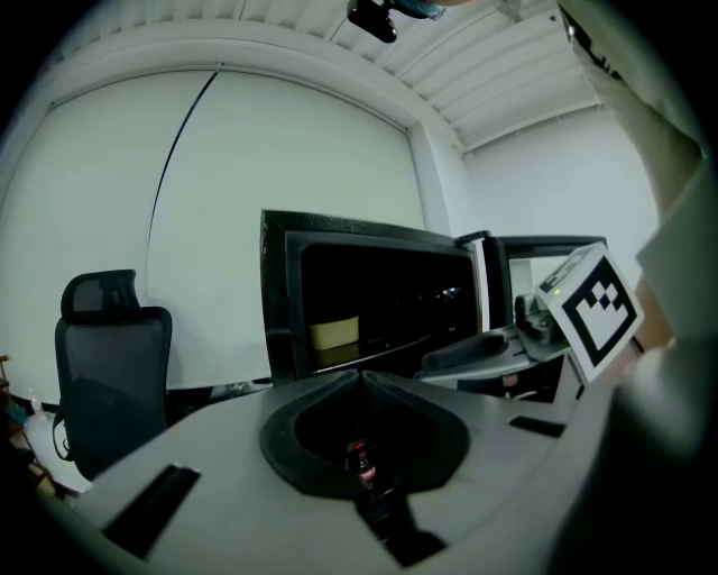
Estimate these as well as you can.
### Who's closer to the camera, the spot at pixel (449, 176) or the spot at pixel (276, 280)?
The spot at pixel (276, 280).

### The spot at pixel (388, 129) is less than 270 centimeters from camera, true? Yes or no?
Yes.

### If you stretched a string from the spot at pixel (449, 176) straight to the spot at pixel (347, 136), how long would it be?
105.9 centimeters.

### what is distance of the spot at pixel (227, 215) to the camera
61.3 centimeters.

